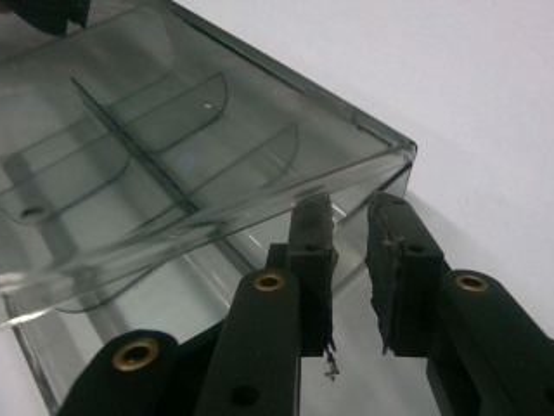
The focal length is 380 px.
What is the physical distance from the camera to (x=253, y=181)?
181 mm

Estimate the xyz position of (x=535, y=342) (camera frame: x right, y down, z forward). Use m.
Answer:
(0.040, 0.021, 0.055)

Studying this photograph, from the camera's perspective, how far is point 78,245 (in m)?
0.171

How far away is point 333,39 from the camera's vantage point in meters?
0.258

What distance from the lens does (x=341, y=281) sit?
0.145 m

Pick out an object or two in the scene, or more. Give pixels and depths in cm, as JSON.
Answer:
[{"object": "lid", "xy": [161, 130], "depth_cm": 21.2}]

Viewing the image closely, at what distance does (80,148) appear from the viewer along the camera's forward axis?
0.699ft

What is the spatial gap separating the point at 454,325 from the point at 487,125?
0.546 feet

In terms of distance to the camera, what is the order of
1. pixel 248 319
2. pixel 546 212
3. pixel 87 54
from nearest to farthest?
pixel 248 319
pixel 546 212
pixel 87 54

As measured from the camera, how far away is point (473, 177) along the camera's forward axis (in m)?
0.173

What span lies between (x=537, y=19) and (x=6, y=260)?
0.345 metres

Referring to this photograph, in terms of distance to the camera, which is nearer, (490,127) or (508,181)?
(508,181)

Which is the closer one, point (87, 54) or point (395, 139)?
point (395, 139)

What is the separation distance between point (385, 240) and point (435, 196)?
102mm

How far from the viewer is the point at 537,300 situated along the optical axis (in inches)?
5.33

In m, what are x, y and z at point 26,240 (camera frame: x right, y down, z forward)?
(-0.111, 0.014, 0.178)

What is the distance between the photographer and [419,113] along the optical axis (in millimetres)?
204

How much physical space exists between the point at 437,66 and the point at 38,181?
23.5 cm
